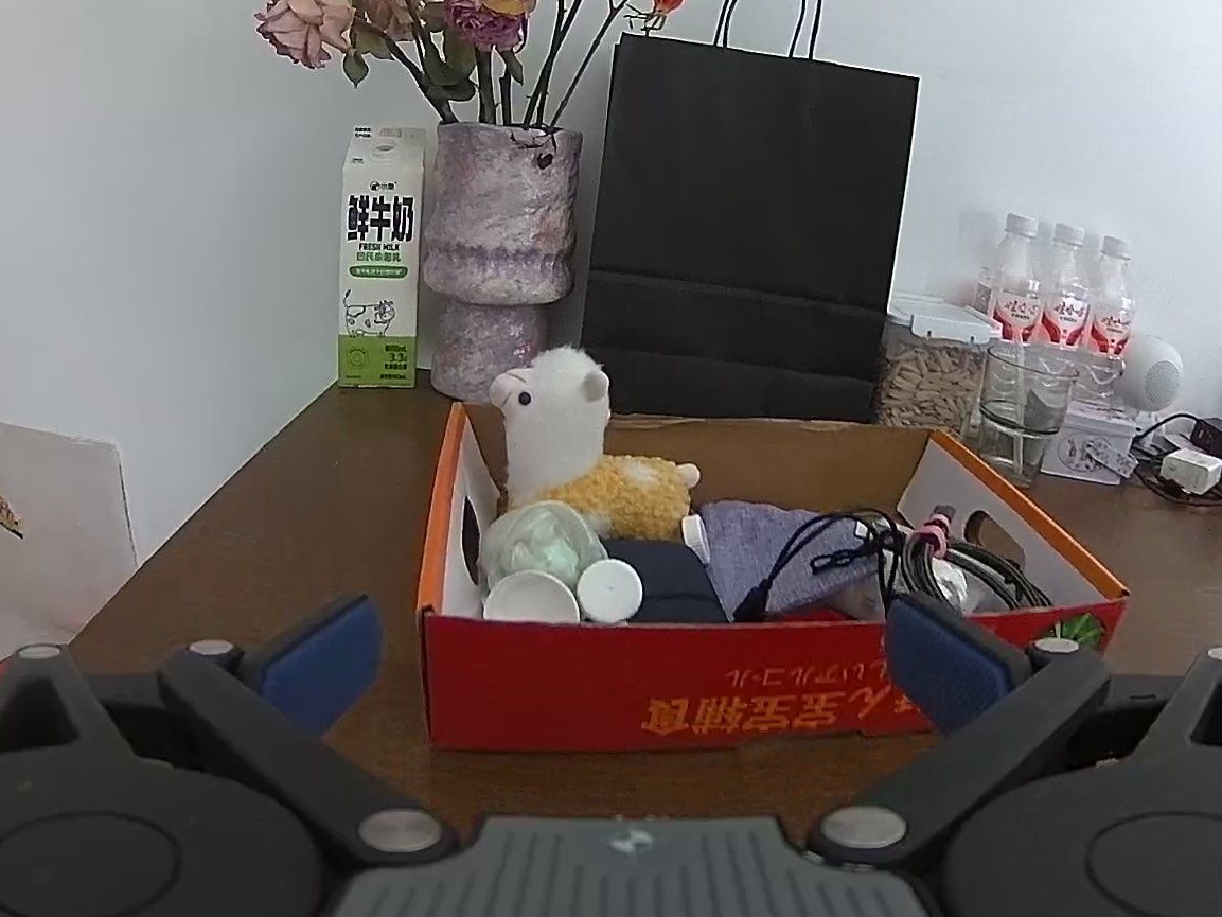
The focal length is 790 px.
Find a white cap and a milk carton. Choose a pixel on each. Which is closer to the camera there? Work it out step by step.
White cap: pixel (608, 592), depth ≈ 34.7 cm
Milk carton: pixel (385, 156), depth ≈ 63.6 cm
Depths: 34.7 < 63.6
Answer: white cap
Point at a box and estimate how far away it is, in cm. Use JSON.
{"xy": [514, 687], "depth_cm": 28.5}
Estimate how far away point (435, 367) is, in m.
0.70
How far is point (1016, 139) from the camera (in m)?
0.70
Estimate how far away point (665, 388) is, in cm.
66.9
